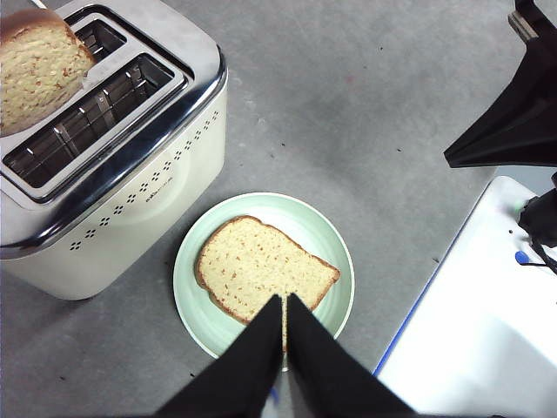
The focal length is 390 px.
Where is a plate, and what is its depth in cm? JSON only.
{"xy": [213, 330], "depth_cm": 43.2}
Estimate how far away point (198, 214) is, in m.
0.486
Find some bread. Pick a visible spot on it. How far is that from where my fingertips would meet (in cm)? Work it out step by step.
Where the fingertips would meet: pixel (288, 304), depth ≈ 12.3 cm
Bread: pixel (250, 261), depth ≈ 45.4 cm
Forward = object depth - fingertip depth = 45.4 - 12.3 = 33.1 cm
Right of the fingertips ≈ -4.1 cm
Down from the fingertips ≈ 3.1 cm
Distance = √(forward² + right² + down²) = √(33.1² + (-4.1)² + 3.1²) = 33.5 cm
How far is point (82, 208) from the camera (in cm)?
27.8
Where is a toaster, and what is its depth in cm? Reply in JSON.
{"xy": [97, 178], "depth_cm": 28.5}
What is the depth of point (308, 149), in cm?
54.6
